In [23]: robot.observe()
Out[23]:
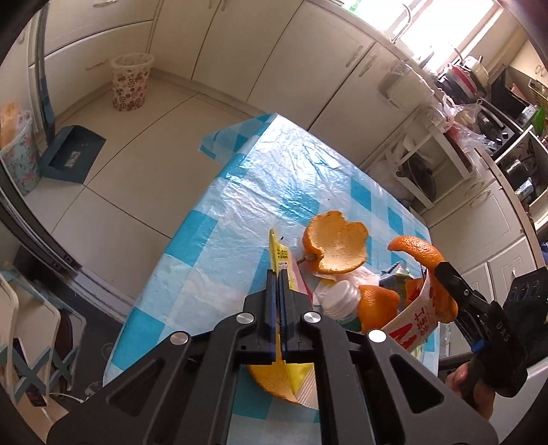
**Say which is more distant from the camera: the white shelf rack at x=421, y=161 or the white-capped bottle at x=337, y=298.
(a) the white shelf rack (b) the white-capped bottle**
a

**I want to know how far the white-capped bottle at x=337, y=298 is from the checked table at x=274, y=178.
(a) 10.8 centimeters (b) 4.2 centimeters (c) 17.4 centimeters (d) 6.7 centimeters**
c

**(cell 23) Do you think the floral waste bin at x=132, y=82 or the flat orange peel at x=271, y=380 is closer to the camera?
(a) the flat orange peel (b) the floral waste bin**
a

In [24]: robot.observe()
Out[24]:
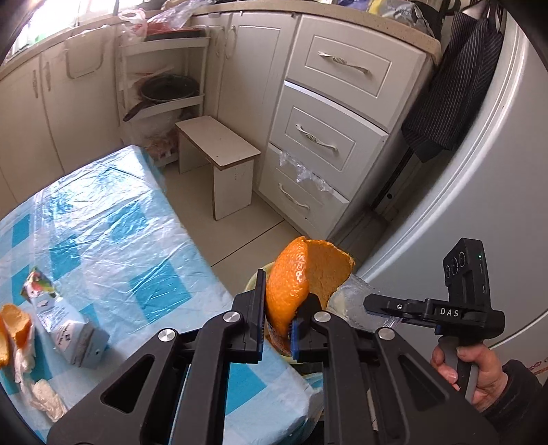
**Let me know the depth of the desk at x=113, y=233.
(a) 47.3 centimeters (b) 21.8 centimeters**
b

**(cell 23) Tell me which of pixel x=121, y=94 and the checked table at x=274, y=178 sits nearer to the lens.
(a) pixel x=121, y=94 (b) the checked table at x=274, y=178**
b

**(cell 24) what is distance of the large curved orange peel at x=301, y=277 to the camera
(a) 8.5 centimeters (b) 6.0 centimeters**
a

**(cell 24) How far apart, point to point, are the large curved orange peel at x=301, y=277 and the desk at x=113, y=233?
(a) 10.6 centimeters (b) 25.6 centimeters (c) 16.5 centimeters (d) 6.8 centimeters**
b

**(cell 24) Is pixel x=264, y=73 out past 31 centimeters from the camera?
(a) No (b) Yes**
b

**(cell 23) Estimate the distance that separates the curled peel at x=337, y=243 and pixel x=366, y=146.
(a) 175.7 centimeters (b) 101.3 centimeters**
b

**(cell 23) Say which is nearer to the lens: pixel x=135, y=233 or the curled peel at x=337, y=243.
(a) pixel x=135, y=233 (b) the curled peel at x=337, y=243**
b

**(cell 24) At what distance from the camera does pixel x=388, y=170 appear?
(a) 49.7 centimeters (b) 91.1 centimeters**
b

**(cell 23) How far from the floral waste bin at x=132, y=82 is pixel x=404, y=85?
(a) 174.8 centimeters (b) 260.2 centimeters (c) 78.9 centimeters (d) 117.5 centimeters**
d

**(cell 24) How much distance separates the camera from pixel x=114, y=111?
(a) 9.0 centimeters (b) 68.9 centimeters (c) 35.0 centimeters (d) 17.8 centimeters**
b

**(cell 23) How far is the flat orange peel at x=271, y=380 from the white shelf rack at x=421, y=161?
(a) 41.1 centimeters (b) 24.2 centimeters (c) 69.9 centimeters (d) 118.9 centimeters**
d

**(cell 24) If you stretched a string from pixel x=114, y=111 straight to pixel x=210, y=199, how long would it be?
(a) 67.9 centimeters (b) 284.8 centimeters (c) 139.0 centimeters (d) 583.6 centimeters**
a

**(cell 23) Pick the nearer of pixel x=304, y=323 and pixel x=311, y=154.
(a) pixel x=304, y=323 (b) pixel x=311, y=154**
a

